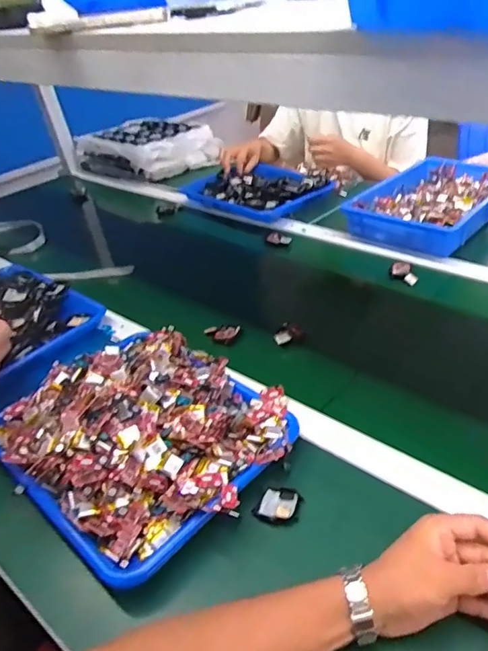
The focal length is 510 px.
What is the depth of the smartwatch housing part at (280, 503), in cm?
53.1
